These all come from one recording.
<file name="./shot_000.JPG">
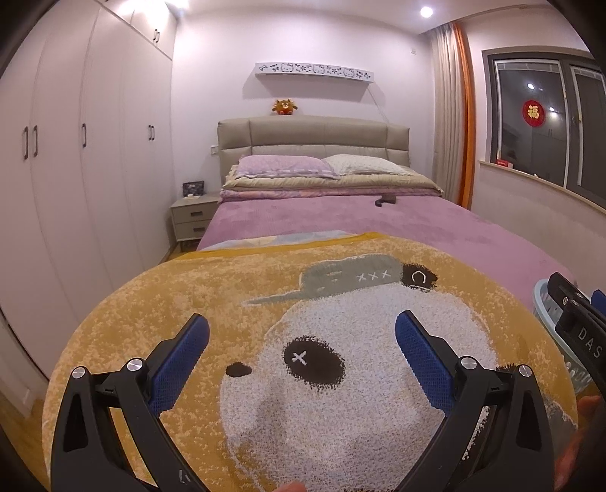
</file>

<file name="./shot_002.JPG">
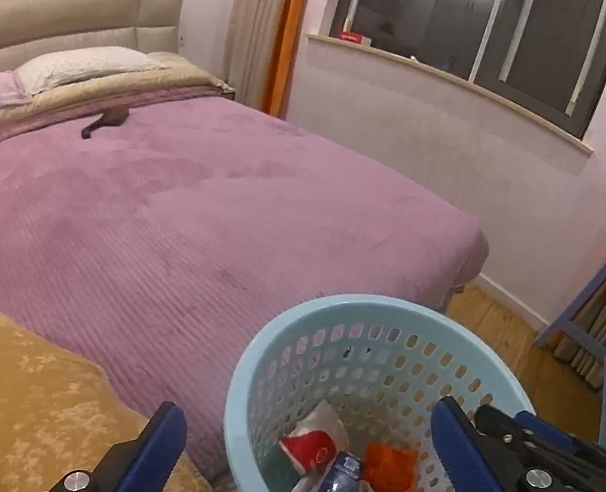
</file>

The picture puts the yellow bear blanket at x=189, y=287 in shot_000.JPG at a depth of 257 millimetres.
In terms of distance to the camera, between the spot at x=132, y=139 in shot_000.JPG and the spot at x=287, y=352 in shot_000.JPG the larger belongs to the spot at x=132, y=139 in shot_000.JPG.
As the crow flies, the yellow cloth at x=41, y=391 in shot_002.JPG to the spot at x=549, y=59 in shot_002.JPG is 1972 millimetres.
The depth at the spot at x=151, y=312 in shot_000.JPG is 216 millimetres.
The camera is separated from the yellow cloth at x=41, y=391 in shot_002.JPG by 164 millimetres.
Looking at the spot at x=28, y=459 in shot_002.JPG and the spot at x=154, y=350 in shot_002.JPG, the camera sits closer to the spot at x=28, y=459 in shot_002.JPG.
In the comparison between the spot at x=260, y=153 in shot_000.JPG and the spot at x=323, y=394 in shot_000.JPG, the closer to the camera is the spot at x=323, y=394 in shot_000.JPG.
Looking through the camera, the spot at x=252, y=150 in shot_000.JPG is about 1863 millimetres away.
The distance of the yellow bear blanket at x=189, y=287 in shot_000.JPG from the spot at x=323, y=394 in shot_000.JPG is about 197 millimetres.
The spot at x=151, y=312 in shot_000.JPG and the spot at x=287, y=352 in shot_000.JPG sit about 159 millimetres from each other.
